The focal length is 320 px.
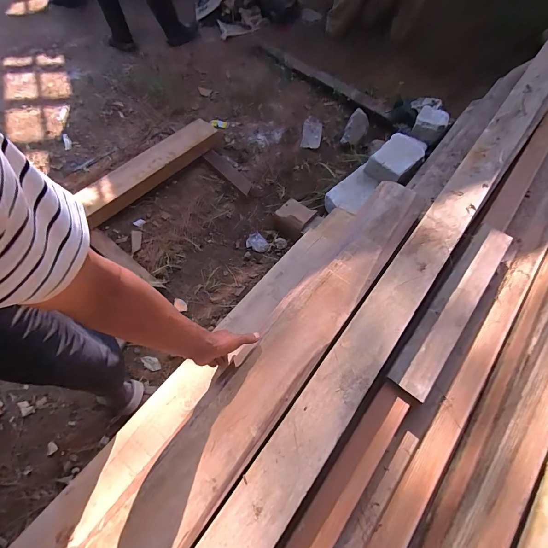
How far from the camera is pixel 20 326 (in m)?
0.481

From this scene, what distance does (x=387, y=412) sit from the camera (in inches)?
26.69

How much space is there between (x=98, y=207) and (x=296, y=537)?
4.198ft

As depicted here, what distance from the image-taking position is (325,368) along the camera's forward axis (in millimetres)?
627

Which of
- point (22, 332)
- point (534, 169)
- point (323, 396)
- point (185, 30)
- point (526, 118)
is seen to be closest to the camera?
point (22, 332)

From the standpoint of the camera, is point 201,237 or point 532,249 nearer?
point 532,249

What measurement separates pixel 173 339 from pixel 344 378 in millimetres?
331

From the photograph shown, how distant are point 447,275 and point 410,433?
0.411 meters

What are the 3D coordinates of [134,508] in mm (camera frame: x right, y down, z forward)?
(-235, 396, 536)

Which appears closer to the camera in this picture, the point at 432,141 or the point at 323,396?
the point at 323,396

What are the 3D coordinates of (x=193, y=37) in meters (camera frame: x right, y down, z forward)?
(-0.512, -1.494, 2.012)

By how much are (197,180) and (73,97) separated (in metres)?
0.940

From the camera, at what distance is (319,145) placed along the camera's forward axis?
62.06 inches

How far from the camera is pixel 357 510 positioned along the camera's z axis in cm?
63.1

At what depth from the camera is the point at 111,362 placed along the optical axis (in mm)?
656

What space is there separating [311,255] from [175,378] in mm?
453

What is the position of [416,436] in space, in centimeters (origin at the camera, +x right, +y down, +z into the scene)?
(31.5, 35.8, 70.0)

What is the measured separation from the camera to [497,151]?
2.888ft

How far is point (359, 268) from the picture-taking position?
0.763 metres

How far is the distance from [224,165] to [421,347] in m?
1.186

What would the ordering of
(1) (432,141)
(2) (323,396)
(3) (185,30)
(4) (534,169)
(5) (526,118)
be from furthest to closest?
(3) (185,30) > (1) (432,141) > (4) (534,169) > (5) (526,118) > (2) (323,396)

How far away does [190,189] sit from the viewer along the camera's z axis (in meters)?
1.439

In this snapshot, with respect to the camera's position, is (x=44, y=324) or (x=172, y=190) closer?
(x=44, y=324)
